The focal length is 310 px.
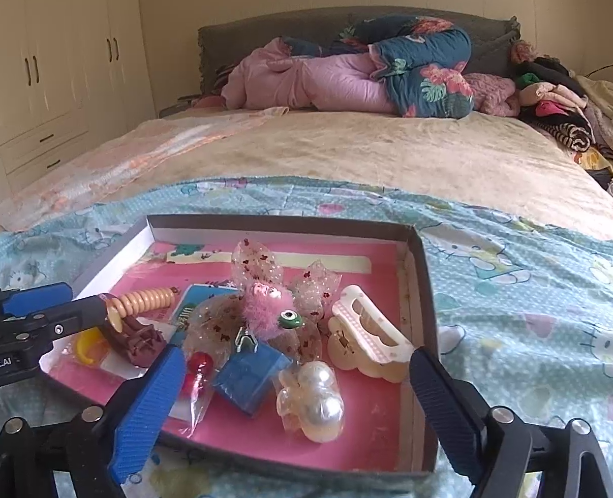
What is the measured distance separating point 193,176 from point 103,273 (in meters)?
0.313

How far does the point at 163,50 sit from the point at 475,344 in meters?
3.004

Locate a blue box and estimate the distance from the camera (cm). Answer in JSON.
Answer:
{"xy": [249, 379], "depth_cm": 16.4}

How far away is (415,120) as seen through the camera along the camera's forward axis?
0.930 metres

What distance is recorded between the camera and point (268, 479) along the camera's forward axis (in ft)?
0.435

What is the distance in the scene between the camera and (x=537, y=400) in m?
0.148

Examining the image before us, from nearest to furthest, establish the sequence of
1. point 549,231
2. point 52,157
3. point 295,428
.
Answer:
1. point 295,428
2. point 549,231
3. point 52,157

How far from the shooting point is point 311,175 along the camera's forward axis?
491mm

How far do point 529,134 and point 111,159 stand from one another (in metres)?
1.468

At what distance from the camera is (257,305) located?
0.584 feet

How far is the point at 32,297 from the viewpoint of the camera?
0.162 m

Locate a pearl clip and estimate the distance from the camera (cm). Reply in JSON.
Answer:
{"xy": [315, 400], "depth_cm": 14.4}

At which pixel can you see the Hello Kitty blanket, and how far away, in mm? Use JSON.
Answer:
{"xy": [554, 329], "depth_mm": 189}

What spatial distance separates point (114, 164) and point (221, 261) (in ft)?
2.535

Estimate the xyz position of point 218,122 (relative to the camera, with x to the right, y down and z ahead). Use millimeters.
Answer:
(-329, -486, 1089)

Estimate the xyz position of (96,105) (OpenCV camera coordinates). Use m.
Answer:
(-1.654, -1.177, 1.879)

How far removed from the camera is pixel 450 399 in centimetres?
7.9

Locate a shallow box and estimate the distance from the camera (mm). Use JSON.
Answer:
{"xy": [420, 289], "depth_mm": 227}

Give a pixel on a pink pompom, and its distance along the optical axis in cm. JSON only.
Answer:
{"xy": [269, 309], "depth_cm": 17.8}

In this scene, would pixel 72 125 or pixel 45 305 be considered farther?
pixel 72 125

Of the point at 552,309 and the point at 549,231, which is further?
the point at 549,231

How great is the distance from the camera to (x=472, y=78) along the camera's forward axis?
123.3cm
